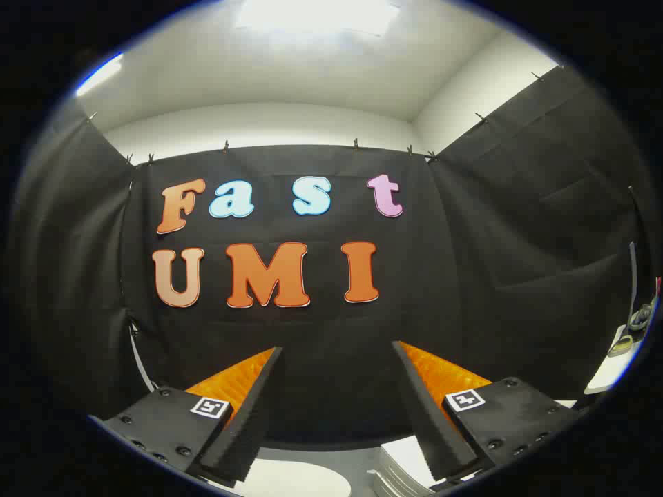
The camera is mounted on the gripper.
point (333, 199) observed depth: 114.2 cm
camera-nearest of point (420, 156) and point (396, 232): point (396, 232)
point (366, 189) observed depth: 119.0 cm
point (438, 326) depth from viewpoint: 102.5 cm
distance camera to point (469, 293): 102.8 cm
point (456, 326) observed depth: 102.7 cm
